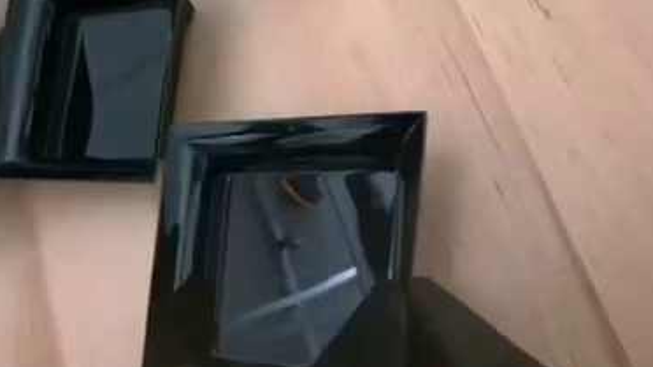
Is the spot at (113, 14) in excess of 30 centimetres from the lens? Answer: no
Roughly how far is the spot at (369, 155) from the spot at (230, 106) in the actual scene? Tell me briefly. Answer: The distance is about 4.9 centimetres.
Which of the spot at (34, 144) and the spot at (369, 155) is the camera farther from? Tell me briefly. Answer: Farther: the spot at (34, 144)
